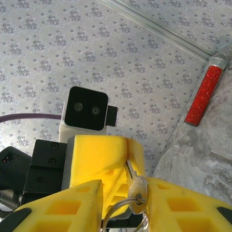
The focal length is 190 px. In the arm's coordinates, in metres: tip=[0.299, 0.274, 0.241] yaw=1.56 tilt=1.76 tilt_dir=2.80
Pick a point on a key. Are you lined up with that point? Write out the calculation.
Key: at (135, 194)
Where the gripper would land, going straight down: (129, 190)
Error right in the picture ≈ 0.002 m
Error up in the picture ≈ -0.005 m
Picture right, in the arm's axes = (cos(yaw), sin(yaw)) = (cos(1.56), sin(1.56)) = (0.011, 1.000)
Picture up, in the arm's axes = (-sin(yaw), cos(yaw)) = (-1.000, 0.011)
Move = error right × picture right + error up × picture up = 0.002 × (0.011, 1.000) + (-0.005) × (-1.000, 0.011) = (0.005, 0.002) m
New position = tip + move = (0.299, 0.274) + (0.005, 0.002) = (0.304, 0.276) m
Distance to move = √(0.005² + 0.002²) = 0.005 m
Lined up (within 0.02 m)? 0.005 < 0.02, so yes
